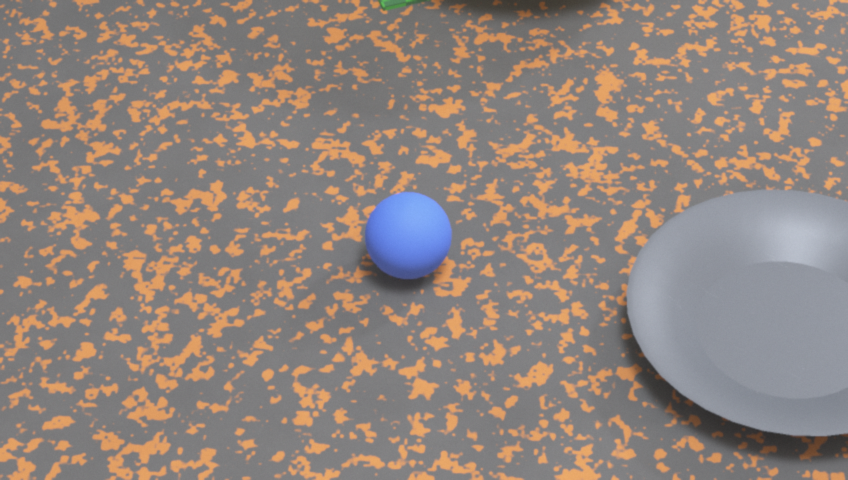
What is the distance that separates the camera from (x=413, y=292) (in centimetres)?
87.8

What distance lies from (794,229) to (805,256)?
0.014 m

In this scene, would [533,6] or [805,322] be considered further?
[533,6]

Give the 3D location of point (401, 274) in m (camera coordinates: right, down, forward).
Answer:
(-0.010, 0.016, 0.867)

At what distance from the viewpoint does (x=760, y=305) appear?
86.5 cm

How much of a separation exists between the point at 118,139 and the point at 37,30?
10.0 cm

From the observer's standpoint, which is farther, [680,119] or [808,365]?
[680,119]

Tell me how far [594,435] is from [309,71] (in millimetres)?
273

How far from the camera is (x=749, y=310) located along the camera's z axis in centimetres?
86.3

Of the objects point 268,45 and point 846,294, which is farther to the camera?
point 268,45

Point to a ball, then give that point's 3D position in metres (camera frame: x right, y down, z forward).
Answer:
[408,235], at (-0.007, -0.002, 0.856)

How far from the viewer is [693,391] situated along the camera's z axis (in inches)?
31.99

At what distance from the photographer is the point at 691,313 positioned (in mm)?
860

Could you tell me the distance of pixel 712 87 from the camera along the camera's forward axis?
3.194ft

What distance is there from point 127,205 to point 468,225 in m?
0.165

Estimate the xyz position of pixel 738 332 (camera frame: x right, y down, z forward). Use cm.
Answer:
(14.1, 4.1, 85.4)

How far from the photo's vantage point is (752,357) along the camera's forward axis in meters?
0.843

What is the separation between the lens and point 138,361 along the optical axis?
0.852 meters
